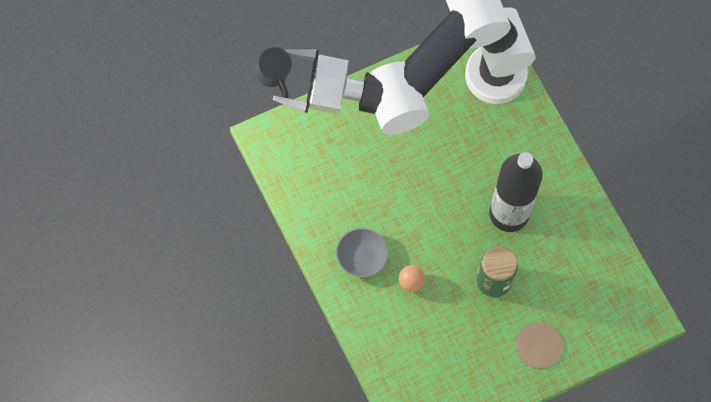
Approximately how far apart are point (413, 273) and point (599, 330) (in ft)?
1.370

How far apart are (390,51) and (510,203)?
1424 mm

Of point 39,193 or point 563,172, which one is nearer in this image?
point 563,172

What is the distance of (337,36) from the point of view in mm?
5377

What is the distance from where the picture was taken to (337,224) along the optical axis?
164.26 inches

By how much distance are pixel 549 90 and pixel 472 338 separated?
1.418 metres

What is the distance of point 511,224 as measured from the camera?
13.556 feet

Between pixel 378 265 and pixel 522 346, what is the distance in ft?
1.160

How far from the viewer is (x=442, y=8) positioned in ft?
17.780

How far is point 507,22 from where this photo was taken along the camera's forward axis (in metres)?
3.914

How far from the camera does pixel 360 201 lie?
4194 mm

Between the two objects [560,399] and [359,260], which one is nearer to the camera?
[359,260]

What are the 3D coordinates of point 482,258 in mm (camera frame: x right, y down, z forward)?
(267, 121, 4048)

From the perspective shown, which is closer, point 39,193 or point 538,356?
point 538,356

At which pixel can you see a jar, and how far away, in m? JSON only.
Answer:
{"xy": [496, 271], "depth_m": 4.018}

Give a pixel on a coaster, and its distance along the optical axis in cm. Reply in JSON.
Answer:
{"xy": [539, 345], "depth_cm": 408.4}

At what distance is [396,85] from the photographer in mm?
3887

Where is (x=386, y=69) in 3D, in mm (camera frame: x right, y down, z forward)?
(64, -268, 3899)

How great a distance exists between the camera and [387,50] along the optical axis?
211.28 inches
